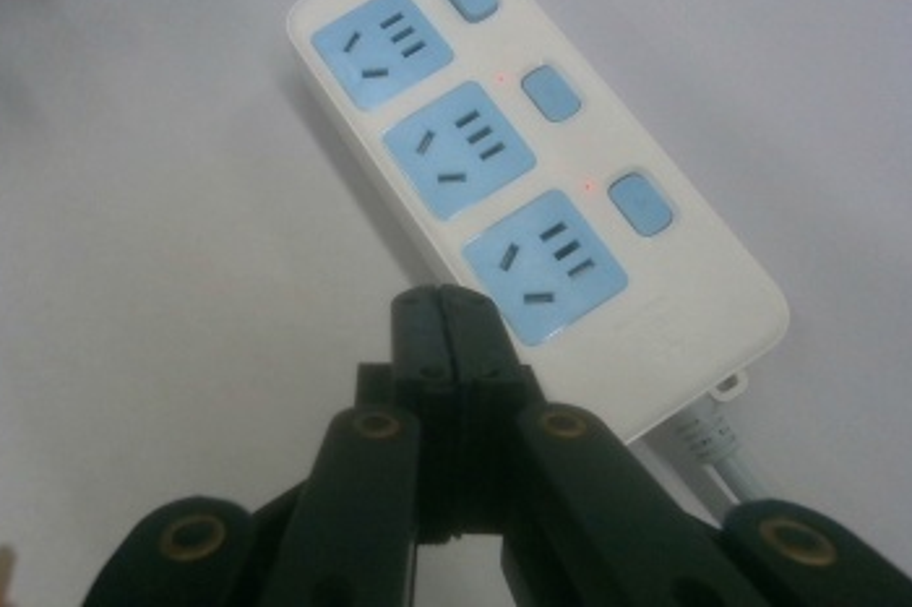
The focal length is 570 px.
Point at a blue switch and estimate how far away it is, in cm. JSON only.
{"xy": [634, 196], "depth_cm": 15.8}
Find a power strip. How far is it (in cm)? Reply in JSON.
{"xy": [551, 209], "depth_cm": 15.8}
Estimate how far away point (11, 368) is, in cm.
19.0
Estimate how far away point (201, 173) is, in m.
0.20
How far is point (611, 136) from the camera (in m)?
0.16
